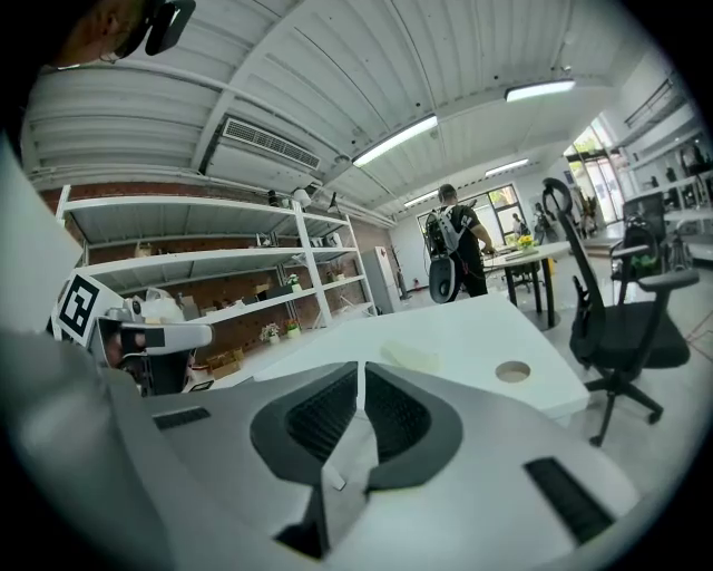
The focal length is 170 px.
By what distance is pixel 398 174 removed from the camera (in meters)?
3.24

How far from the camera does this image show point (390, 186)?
375.2 centimetres

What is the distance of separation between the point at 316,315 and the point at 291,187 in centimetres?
196.1

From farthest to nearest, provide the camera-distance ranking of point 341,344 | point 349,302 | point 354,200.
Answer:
1. point 354,200
2. point 349,302
3. point 341,344

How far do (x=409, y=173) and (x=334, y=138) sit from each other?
6.705 feet

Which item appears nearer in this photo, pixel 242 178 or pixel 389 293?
pixel 242 178

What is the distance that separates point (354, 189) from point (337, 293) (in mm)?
2384

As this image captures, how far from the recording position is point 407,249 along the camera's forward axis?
571.7cm

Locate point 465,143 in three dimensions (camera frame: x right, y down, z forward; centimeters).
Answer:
(201.6, -264.7, 232.7)

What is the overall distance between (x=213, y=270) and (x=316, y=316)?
1.48 m

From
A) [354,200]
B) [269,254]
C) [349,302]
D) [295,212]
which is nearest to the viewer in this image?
[269,254]

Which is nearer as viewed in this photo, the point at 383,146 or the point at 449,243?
the point at 449,243

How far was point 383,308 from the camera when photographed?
330.3cm

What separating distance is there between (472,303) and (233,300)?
2011mm

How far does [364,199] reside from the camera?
4094mm

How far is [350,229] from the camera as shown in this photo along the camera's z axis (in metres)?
2.53

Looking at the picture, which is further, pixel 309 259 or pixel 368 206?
pixel 368 206

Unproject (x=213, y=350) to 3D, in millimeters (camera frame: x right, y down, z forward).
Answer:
(-1390, 651, 1246)

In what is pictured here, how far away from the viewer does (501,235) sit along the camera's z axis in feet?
14.27

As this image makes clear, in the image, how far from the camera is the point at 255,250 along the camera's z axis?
1.23 meters

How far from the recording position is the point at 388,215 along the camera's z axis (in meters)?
5.68

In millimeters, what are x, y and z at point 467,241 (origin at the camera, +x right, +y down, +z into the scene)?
(999, -380, 1373)

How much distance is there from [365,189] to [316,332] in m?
3.39
